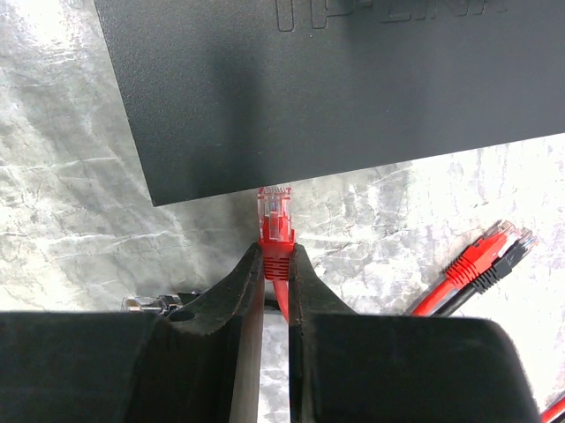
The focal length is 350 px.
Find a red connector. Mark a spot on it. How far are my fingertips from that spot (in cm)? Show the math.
Where the fingertips would meet: at (276, 252), depth ≈ 14.9 cm
Red connector: at (478, 257), depth ≈ 17.6 cm
Forward = object depth − fingertip depth = 17.6 − 14.9 = 2.7 cm
Right of the fingertips ≈ 10.1 cm
Down from the fingertips ≈ 0.6 cm
Total distance = √(forward² + right² + down²) = √(2.7² + 10.1² + 0.6²) = 10.5 cm
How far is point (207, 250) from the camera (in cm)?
14.5
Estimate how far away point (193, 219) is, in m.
0.138
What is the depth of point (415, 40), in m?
0.104
